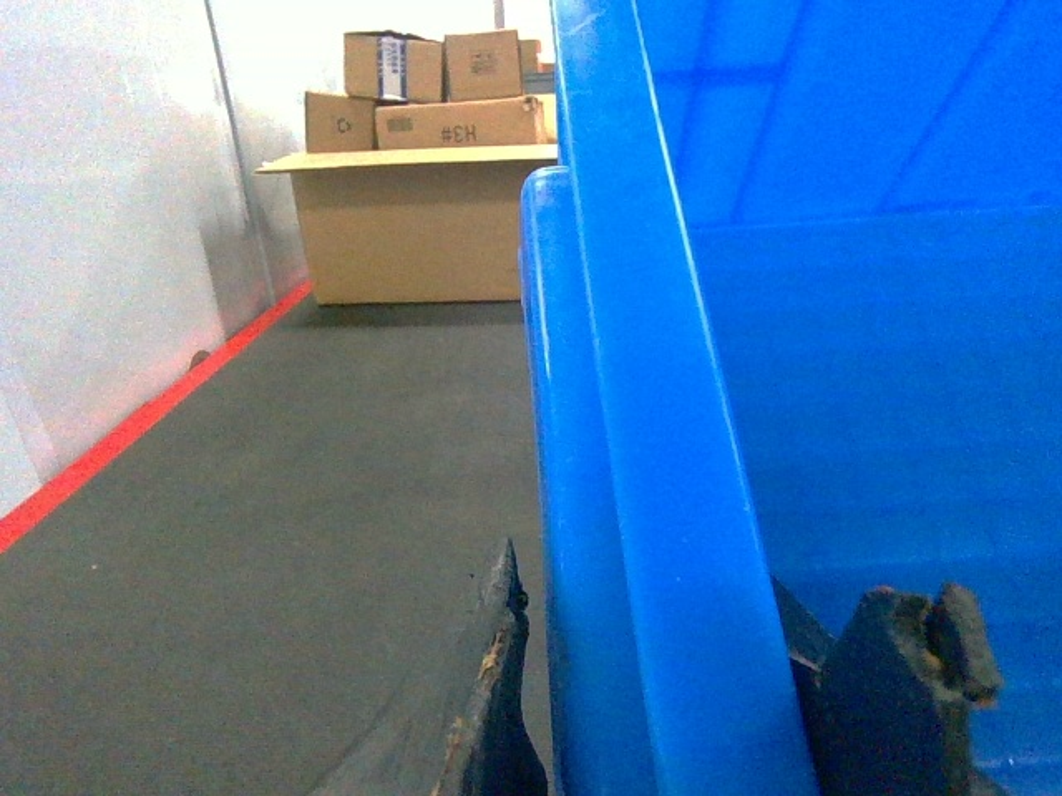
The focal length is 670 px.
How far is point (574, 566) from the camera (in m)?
0.082
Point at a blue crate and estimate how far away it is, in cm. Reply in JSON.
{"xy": [860, 281], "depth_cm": 27.8}
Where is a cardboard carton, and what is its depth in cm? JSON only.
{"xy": [392, 67], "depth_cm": 107.9}
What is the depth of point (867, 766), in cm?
5.5
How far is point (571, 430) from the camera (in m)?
0.091
